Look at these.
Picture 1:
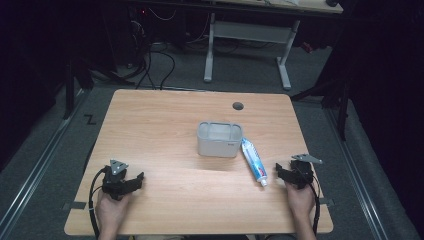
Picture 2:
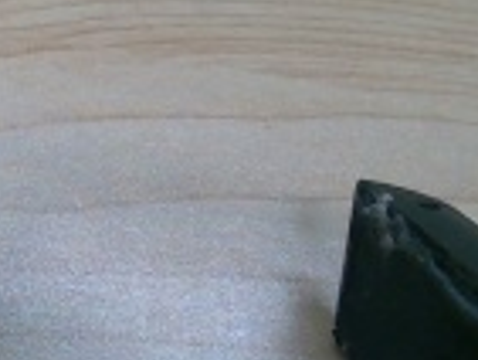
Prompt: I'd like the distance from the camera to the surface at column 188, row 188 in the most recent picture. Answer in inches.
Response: 4.8

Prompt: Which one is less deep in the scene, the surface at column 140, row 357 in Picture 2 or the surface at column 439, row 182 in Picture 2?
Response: surface at column 140, row 357 in Picture 2

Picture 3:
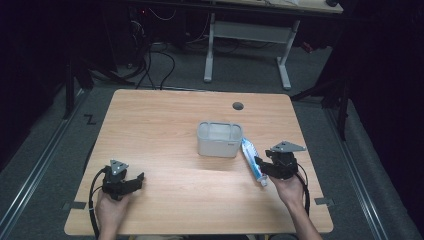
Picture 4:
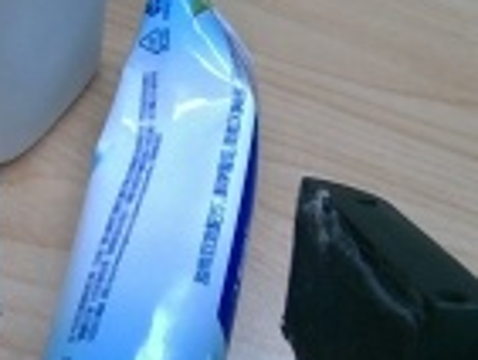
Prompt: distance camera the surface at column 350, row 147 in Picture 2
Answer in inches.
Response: 5.2

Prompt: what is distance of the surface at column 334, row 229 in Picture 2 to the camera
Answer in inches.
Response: 4.8

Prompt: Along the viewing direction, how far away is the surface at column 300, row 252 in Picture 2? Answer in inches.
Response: 4.7

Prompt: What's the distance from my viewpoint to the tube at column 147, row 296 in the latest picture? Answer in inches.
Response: 6.4

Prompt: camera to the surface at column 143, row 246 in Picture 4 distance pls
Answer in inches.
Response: 6.8

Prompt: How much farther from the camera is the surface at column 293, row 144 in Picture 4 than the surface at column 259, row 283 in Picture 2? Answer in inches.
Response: 4.9

